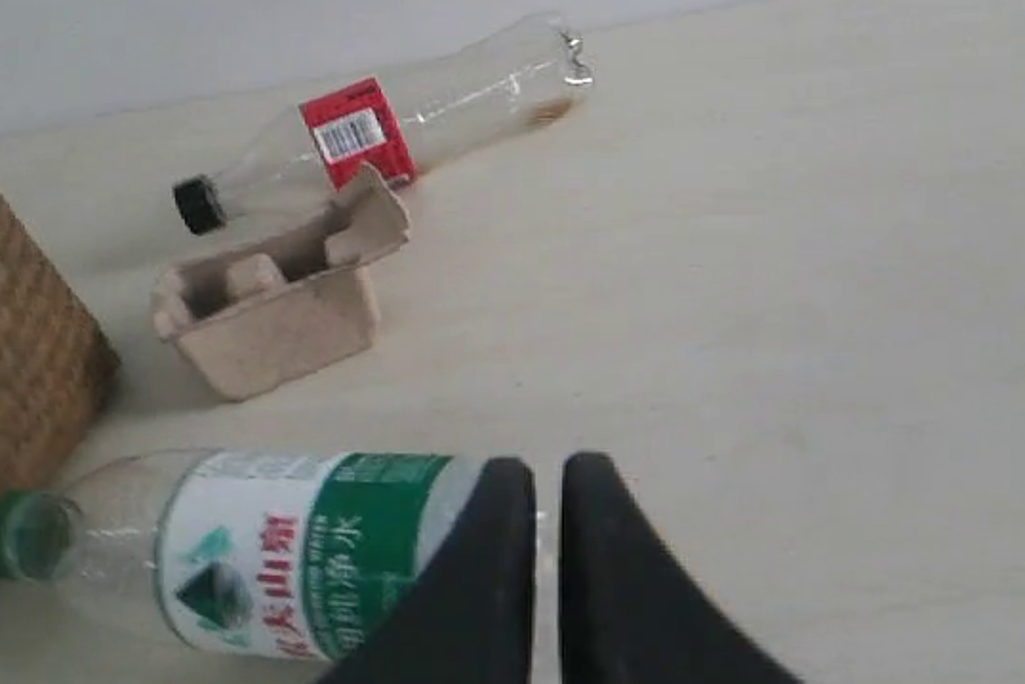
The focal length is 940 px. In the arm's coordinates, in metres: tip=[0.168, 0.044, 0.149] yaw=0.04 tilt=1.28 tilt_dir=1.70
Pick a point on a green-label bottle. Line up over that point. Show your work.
Green-label bottle: at (258, 568)
Spot straight below the gripper: below the image
Error right in the image: about -0.119 m
Error up in the image: about 0.093 m
Image right, in the arm's axes = (cos(yaw), sin(yaw)) = (cos(0.04), sin(0.04)) = (0.999, 0.040)
Image up, in the arm's axes = (-sin(yaw), cos(yaw)) = (-0.040, 0.999)
Move = error right * image right + error up * image up = -0.119 * (0.999, 0.040) + 0.093 * (-0.040, 0.999) = (-0.123, 0.088) m
New position = tip + move = (0.168, 0.044) + (-0.123, 0.088) = (0.045, 0.132) m
Length of the move = sqrt((-0.123)^2 + 0.088^2) = 0.151 m
Lined up already (within 0.02 m)? 0.151 >= 0.02, so no
